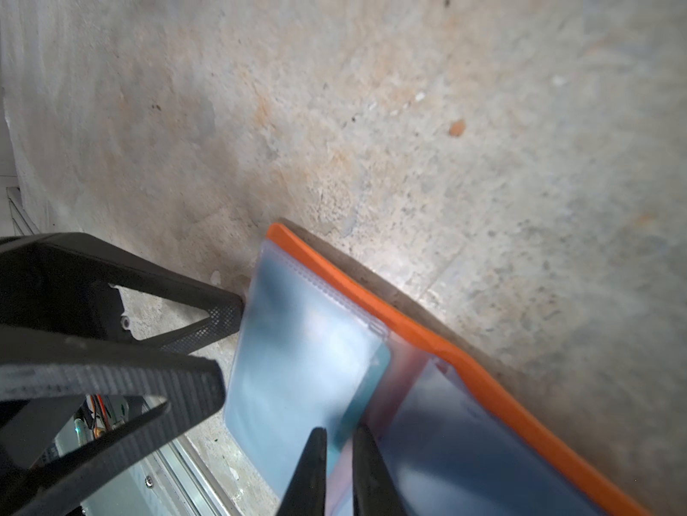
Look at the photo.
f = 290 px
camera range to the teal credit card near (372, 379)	8.3 centimeters.
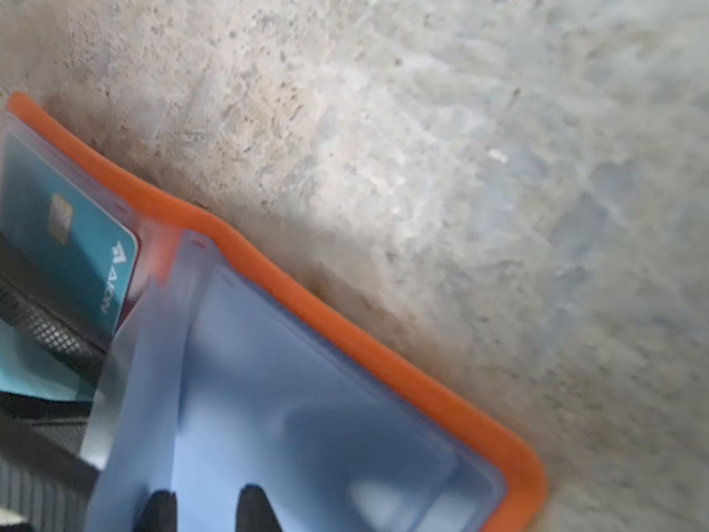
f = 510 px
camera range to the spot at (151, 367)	10.7 centimeters.
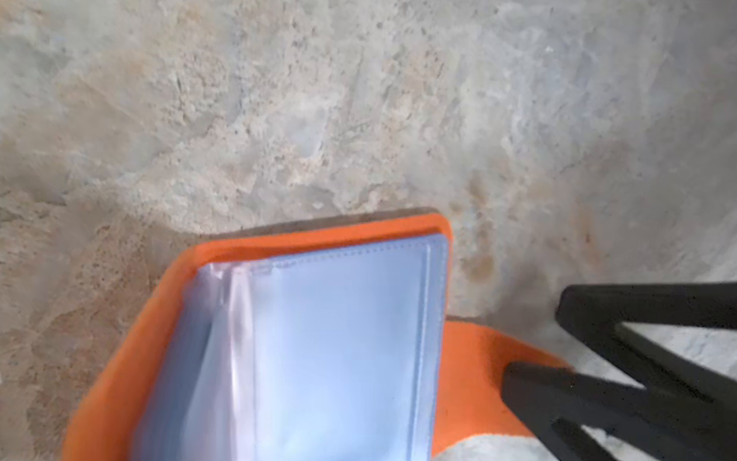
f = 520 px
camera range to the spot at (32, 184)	9.4 centimeters.
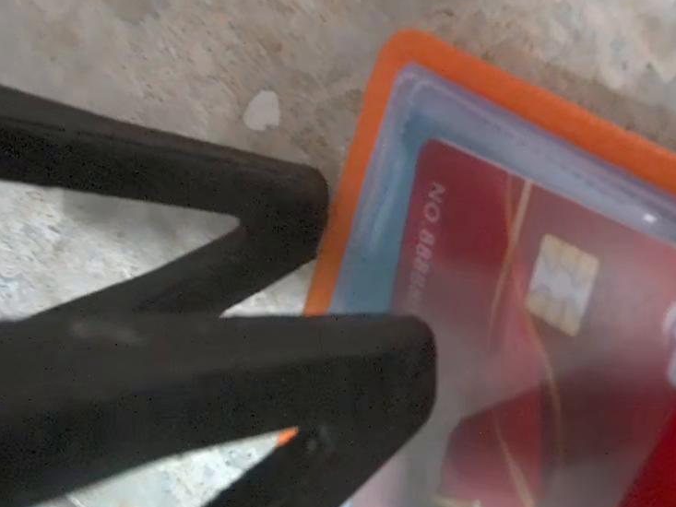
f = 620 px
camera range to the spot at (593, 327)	7.5 centimeters.
